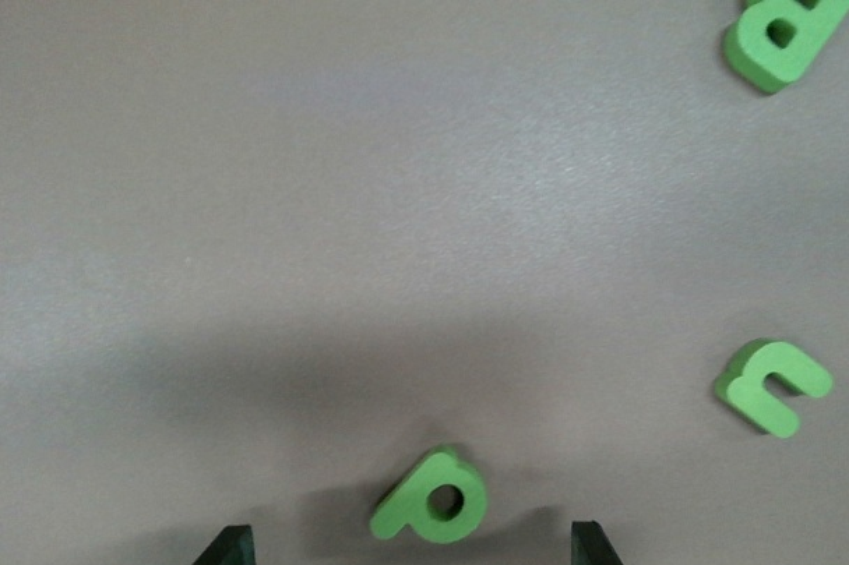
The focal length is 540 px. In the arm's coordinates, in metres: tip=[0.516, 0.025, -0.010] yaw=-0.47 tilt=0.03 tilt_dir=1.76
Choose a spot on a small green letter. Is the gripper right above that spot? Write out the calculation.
Small green letter: pixel (408, 505)
Going straight down, the gripper lands at: (414, 533)
Gap right in the picture ≈ -0.001 m
Gap up in the picture ≈ 0.012 m
Picture right, in the arm's axes = (cos(yaw), sin(yaw)) = (cos(-0.47), sin(-0.47)) = (0.892, -0.453)
Picture up, in the arm's axes = (-sin(yaw), cos(yaw)) = (0.453, 0.892)
Move = gap right * picture right + gap up * picture up = -0.001 * (0.892, -0.453) + 0.012 * (0.453, 0.892) = (0.005, 0.011) m
New position = tip + move = (0.516, 0.025) + (0.005, 0.011) = (0.521, 0.036) m
Length of the move = sqrt(0.005^2 + 0.011^2) = 0.012 m
Lined up (within 0.02 m)? 0.012 < 0.02, so yes
